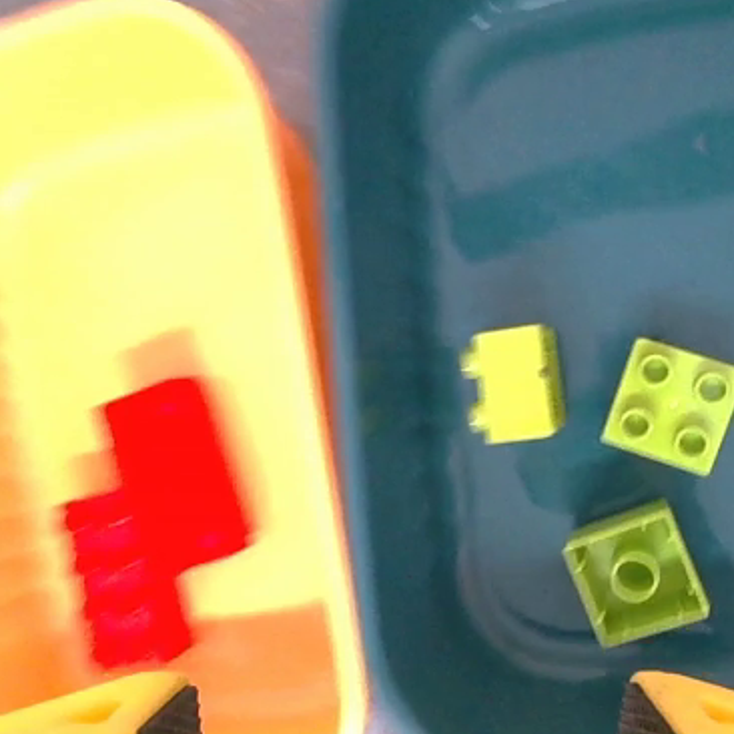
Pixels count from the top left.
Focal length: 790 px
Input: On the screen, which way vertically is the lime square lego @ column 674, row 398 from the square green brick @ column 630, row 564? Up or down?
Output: up
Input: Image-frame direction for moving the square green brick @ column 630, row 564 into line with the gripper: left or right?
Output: left
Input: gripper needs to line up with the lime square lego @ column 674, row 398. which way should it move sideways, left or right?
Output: right
